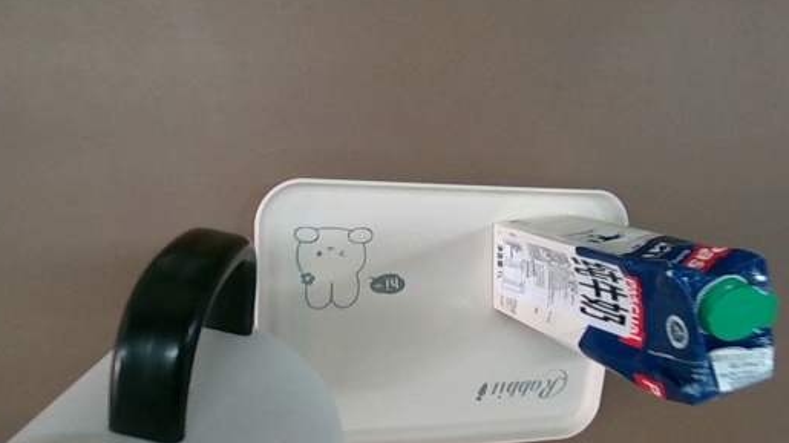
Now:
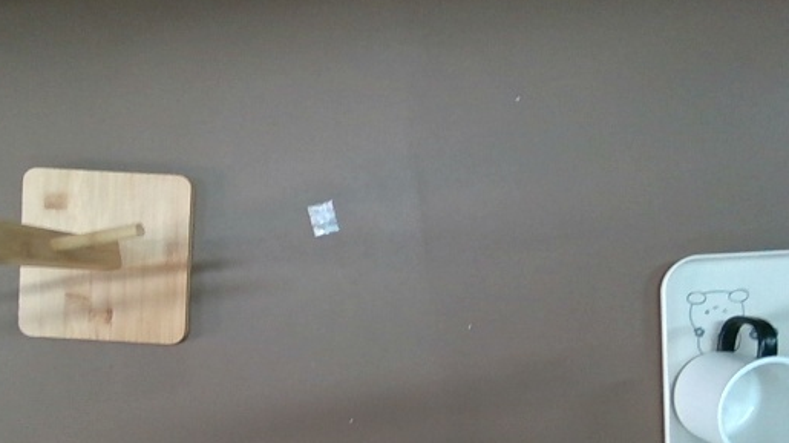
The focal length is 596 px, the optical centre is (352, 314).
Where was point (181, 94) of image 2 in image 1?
out of view
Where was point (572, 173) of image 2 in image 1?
[133, 37]
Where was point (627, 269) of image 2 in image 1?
[213, 188]
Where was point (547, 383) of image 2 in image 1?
[98, 337]
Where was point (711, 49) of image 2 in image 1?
out of view
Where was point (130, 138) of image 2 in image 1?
out of view
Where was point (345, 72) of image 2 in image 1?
out of view
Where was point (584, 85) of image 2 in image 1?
out of view
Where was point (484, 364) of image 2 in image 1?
[3, 307]
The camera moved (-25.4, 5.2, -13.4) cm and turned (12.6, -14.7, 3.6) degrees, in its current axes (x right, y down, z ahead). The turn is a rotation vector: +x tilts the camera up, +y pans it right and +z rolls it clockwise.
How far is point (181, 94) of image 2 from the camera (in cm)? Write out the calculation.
Same point in image 1: out of view, so can't triangulate
Depth ≈ 56.4 cm
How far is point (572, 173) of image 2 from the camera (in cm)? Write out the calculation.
Same point in image 1: (133, 37)
Lens distortion: small
Corrected for the turn = (133, 37) rotated by (-12.6, 14.7, -3.6) degrees = (293, 203)
Disparity in x = 293 − 572 = -279 px
Pixels from centre = 293 − 352 = -59 px
Depth = (focal length × move right − pixels from centre × move ahead) ÷ disparity = (596 × (-25.4) − (-59) × (-13.4)) ÷ (-279) = (-15138.4 − 790.6) ÷ (-279) = -15929 ÷ (-279) = 57.1 cm
